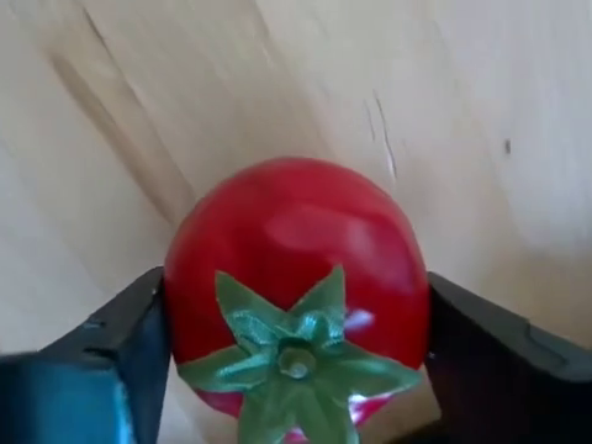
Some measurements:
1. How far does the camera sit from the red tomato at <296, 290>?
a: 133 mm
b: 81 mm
b
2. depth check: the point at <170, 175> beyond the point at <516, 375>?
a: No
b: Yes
b
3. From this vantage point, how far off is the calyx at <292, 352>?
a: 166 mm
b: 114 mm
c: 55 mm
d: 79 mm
d
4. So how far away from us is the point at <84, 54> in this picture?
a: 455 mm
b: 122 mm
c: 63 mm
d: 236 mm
b
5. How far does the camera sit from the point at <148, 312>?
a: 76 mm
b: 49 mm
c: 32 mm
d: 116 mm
a
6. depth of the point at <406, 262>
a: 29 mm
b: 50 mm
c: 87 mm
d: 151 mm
c
